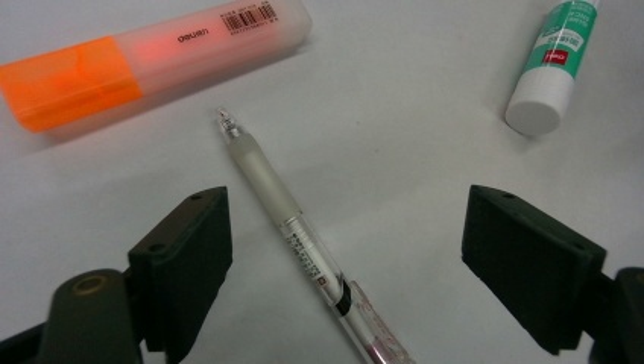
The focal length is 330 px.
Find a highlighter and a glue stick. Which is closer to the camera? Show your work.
Highlighter: at (63, 85), depth ≈ 11.7 cm
Glue stick: at (538, 105), depth ≈ 16.2 cm
Depths: 11.7 < 16.2
Closer: highlighter
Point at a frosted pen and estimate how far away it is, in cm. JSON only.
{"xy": [381, 349], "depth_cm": 13.6}
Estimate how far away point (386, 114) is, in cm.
16.6
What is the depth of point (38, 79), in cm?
11.5
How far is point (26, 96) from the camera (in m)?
0.113
